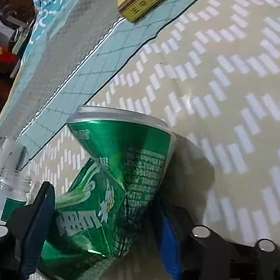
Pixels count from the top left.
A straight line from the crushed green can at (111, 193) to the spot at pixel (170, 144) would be 3.8 cm long.
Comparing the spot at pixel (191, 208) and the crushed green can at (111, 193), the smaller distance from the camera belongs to the crushed green can at (111, 193).
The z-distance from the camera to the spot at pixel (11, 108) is 58.3 cm.
